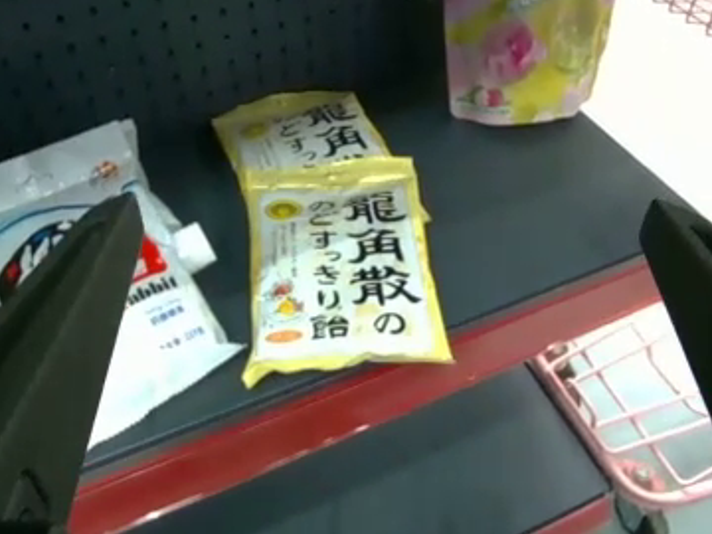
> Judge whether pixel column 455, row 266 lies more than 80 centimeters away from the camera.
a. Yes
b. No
b. No
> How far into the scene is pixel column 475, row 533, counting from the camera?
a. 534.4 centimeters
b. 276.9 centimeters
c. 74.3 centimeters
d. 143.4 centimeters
c. 74.3 centimeters
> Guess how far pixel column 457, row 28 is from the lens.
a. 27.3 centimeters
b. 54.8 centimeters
b. 54.8 centimeters
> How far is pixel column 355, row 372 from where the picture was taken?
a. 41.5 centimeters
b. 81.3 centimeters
a. 41.5 centimeters
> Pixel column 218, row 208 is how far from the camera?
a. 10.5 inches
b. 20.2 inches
b. 20.2 inches
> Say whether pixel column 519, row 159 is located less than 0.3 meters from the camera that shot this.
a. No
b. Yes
a. No
